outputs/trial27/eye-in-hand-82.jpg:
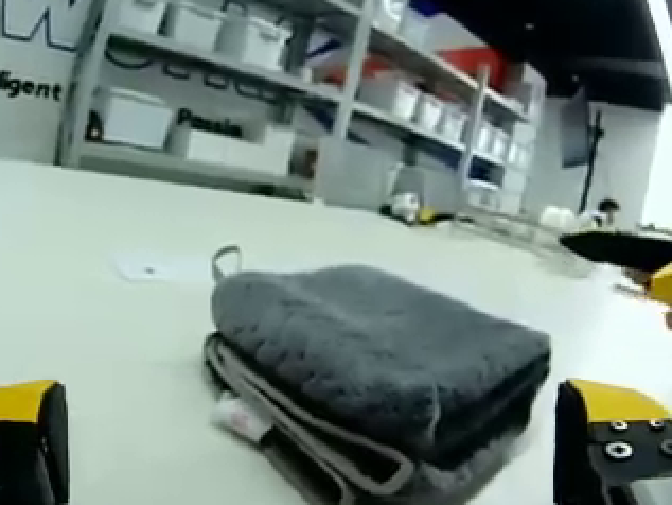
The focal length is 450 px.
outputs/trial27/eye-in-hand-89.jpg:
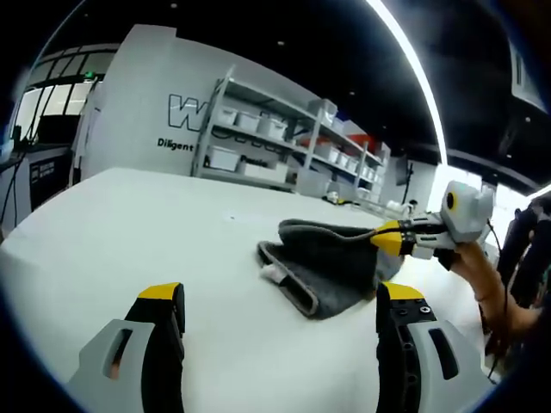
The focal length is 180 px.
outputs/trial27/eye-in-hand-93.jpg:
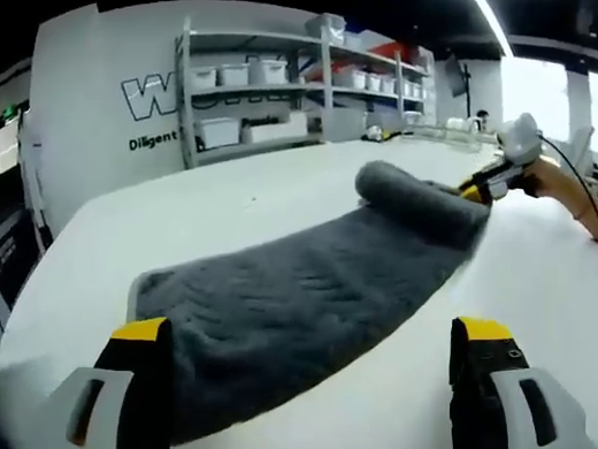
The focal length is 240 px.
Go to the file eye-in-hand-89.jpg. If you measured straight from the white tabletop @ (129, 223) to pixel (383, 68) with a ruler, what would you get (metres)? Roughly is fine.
3.2
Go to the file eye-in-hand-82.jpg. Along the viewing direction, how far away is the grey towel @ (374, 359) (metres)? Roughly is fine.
0.2
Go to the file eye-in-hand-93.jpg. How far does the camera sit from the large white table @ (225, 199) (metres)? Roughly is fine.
0.5
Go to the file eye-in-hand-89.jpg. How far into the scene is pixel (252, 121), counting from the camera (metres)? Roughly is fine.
2.2
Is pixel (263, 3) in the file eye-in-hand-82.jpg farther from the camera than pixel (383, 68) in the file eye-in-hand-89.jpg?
yes
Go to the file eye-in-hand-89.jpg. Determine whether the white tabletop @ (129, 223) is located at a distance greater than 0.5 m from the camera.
no
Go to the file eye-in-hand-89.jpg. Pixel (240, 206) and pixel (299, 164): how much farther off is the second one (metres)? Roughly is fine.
2.8
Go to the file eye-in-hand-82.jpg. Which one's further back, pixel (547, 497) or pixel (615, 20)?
pixel (615, 20)
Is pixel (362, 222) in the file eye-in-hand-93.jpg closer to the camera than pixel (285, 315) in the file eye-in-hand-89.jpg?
no
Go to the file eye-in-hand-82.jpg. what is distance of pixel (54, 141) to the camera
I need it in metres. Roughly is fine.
2.1
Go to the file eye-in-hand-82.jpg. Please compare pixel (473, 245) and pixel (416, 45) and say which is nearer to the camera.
pixel (473, 245)
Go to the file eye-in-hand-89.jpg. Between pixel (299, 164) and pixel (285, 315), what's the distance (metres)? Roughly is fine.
3.3
